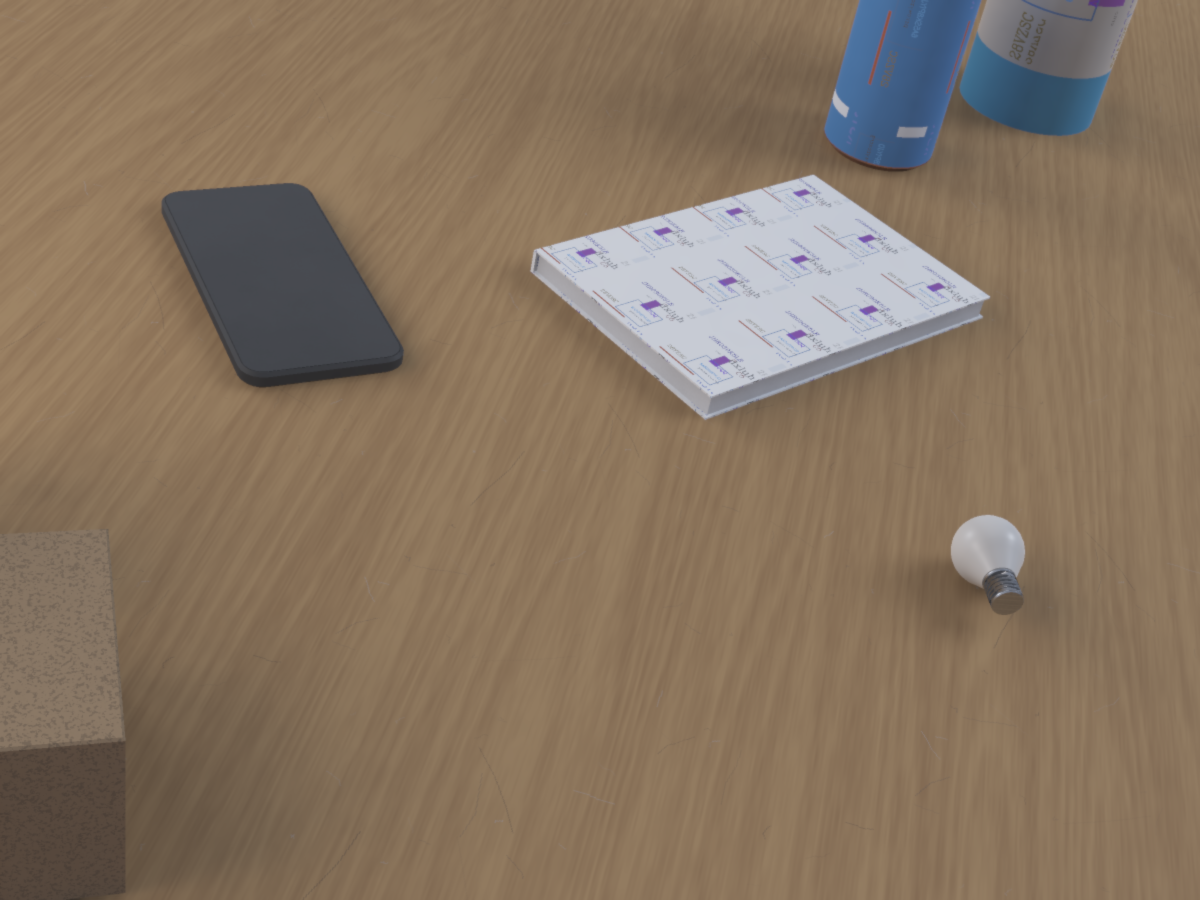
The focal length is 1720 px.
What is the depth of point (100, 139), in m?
0.893
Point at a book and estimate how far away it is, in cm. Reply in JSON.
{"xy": [757, 292], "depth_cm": 85.7}
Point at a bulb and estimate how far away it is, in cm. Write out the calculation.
Pixel: (991, 560)
Edges: (988, 515), (988, 599)
Span in pixels = 599 - 515 = 84 px
Real span: about 3.6 cm
Depth = focal length * real span / span in pixels = 1720 * 3.6 / 84 = 73.7 cm
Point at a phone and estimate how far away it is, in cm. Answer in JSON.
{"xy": [279, 285], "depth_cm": 80.1}
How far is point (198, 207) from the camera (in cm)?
84.2
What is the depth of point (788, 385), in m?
0.819
